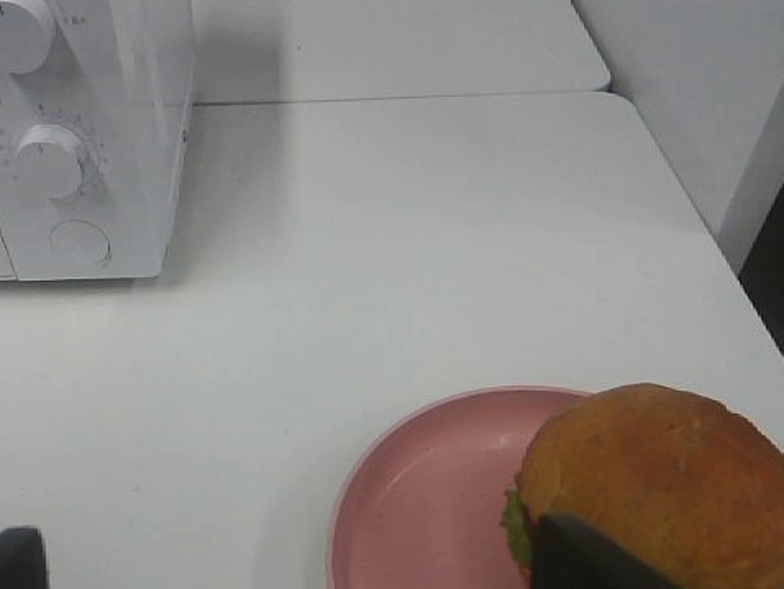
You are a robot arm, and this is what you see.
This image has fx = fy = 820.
### If someone at the camera is told to take the rightmost of the two, which do they pick, the round button at [13, 31] or the burger?
the burger

### Putting the round button at [13, 31] into the spot the burger currently occupies means moving it which way in the image, right or left?
right

